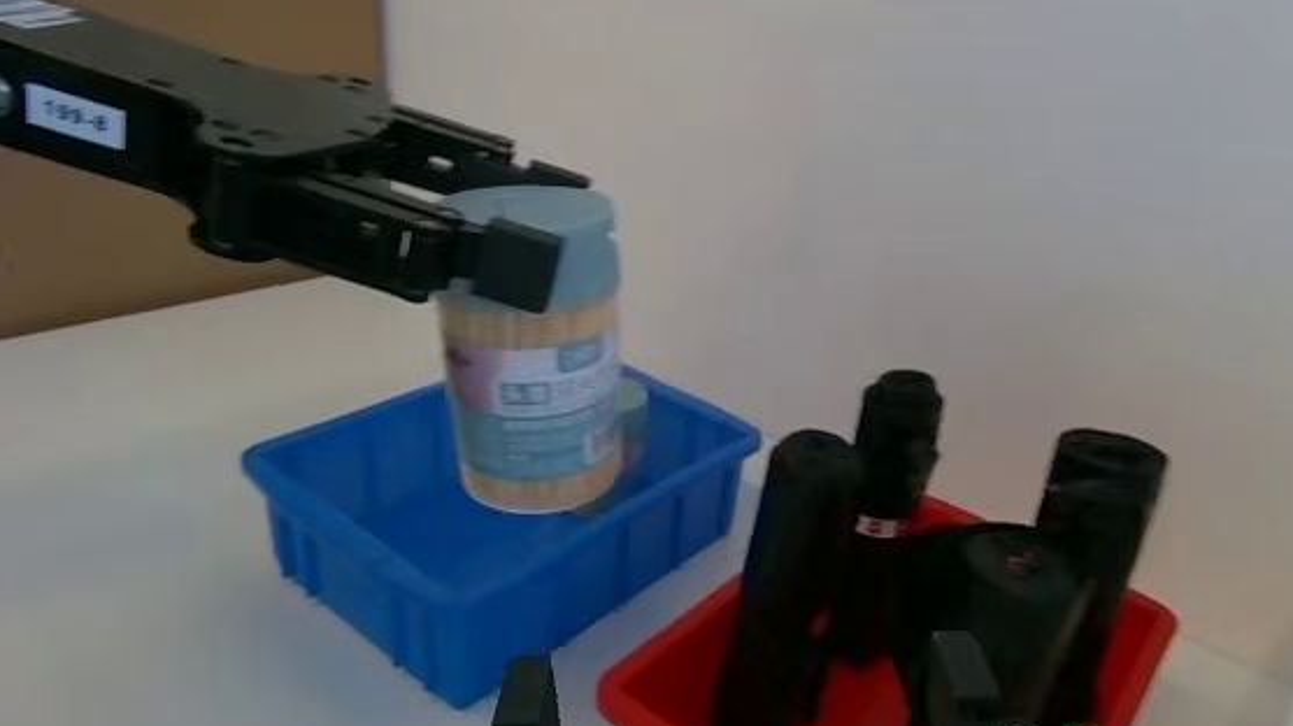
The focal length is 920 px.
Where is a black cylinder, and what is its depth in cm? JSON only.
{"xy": [805, 513], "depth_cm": 34.4}
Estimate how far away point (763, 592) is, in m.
0.365
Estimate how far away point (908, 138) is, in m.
0.569
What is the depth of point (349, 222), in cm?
19.6
